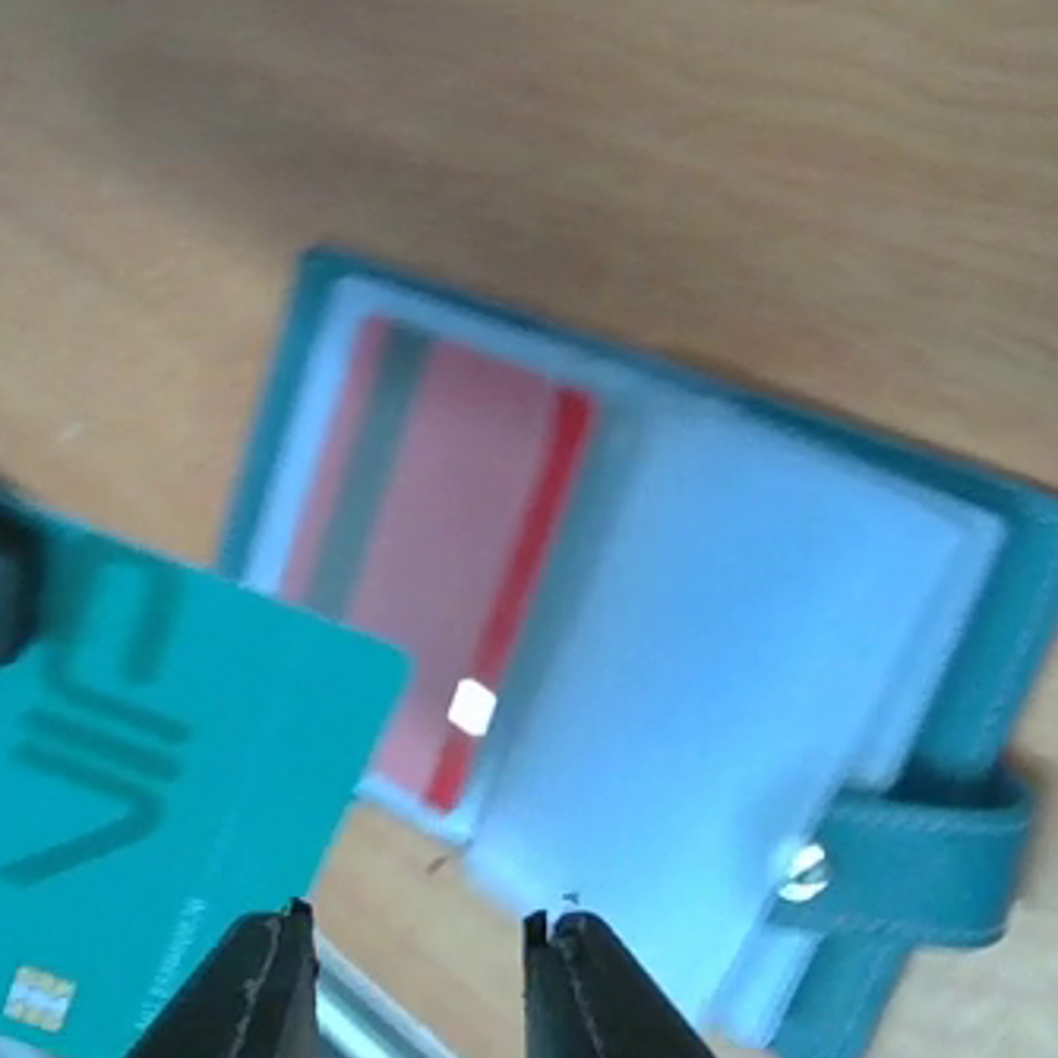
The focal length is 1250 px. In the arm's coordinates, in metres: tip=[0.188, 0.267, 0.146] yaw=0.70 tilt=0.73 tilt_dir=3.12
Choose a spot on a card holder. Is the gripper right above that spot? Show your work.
Card holder: pixel (784, 623)
Spot straight below the gripper: (835, 762)
Gap right in the picture ≈ -0.009 m
Gap up in the picture ≈ 0.021 m
Picture right, in the arm's axes = (cos(yaw), sin(yaw)) = (cos(0.70), sin(0.70)) = (0.765, 0.644)
Picture up, in the arm's axes = (-sin(yaw), cos(yaw)) = (-0.644, 0.765)
Move = gap right · picture right + gap up · picture up = -0.009 · (0.765, 0.644) + 0.021 · (-0.644, 0.765) = (-0.020, 0.010) m
Target = tip + move = (0.188, 0.267) + (-0.020, 0.010) = (0.168, 0.277) m
Length of the move = √((-0.020)² + 0.010²) = 0.022 m
Lined up (within 0.02 m)? 0.022 ≥ 0.02, so no
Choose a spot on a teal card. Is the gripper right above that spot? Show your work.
Teal card: pixel (143, 803)
Spot straight below the gripper: (835, 762)
Gap right in the picture ≈ -0.062 m
Gap up in the picture ≈ 0.001 m
Picture right, in the arm's axes = (cos(yaw), sin(yaw)) = (cos(0.70), sin(0.70)) = (0.765, 0.644)
Picture up, in the arm's axes = (-sin(yaw), cos(yaw)) = (-0.644, 0.765)
Move = gap right · picture right + gap up · picture up = -0.062 · (0.765, 0.644) + 0.001 · (-0.644, 0.765) = (-0.048, -0.039) m
Target = tip + move = (0.188, 0.267) + (-0.048, -0.039) = (0.140, 0.228) m
Length of the move = √((-0.048)² + (-0.039)²) = 0.062 m
Lined up (within 0.02 m)? 0.062 ≥ 0.02, so no
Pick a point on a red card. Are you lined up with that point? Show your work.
Red card: pixel (453, 529)
Spot straight below the gripper: (835, 762)
Gap right in the picture ≈ -0.073 m
Gap up in the picture ≈ 0.036 m
Picture right, in the arm's axes = (cos(yaw), sin(yaw)) = (cos(0.70), sin(0.70)) = (0.765, 0.644)
Picture up, in the arm's axes = (-sin(yaw), cos(yaw)) = (-0.644, 0.765)
Move = gap right · picture right + gap up · picture up = -0.073 · (0.765, 0.644) + 0.036 · (-0.644, 0.765) = (-0.079, -0.019) m
Target = tip + move = (0.188, 0.267) + (-0.079, -0.019) = (0.109, 0.248) m
Length of the move = √((-0.079)² + (-0.019)²) = 0.081 m
Lined up (within 0.02 m)? 0.081 ≥ 0.02, so no
